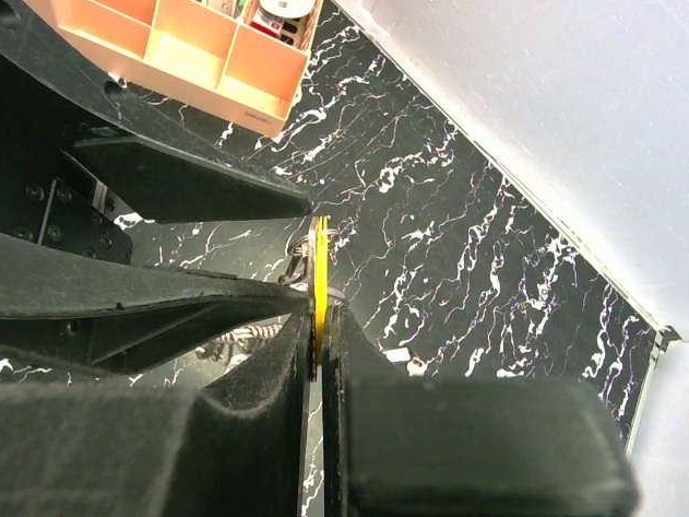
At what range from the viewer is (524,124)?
0.659 m

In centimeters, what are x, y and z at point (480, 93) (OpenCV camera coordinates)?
(21.1, -25.5, 66.3)

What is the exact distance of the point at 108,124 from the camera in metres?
0.132

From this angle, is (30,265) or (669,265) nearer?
(30,265)

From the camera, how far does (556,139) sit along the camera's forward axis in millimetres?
649

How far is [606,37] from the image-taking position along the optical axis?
1.734 ft

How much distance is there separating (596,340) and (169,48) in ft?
2.401

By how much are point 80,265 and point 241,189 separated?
67mm

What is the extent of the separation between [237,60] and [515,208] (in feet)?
1.529

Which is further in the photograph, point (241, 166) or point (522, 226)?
point (522, 226)

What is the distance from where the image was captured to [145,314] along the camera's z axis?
0.147m

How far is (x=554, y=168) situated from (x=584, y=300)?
218 mm

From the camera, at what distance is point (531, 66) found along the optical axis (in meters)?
0.598

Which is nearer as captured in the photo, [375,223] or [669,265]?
[375,223]

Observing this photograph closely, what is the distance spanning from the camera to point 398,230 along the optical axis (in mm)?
580

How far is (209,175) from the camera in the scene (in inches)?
6.17

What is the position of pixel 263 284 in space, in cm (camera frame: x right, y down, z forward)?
(-2.9, 0.9, 15.5)

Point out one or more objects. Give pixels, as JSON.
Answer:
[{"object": "yellow key", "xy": [319, 255]}]
